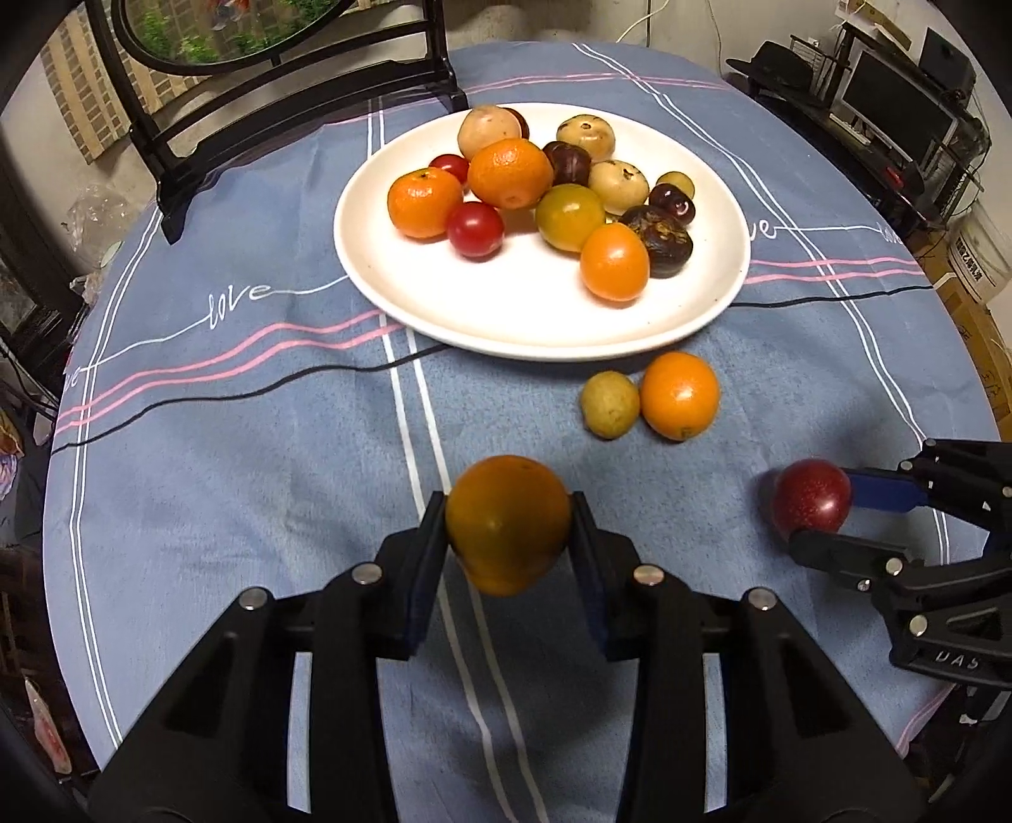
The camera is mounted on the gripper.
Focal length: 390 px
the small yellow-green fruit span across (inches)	1.0
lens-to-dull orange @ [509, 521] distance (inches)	3.9
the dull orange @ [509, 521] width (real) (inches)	1.4
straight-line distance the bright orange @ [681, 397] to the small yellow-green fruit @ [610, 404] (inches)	1.2
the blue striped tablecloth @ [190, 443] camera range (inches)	6.8
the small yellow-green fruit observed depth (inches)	6.2
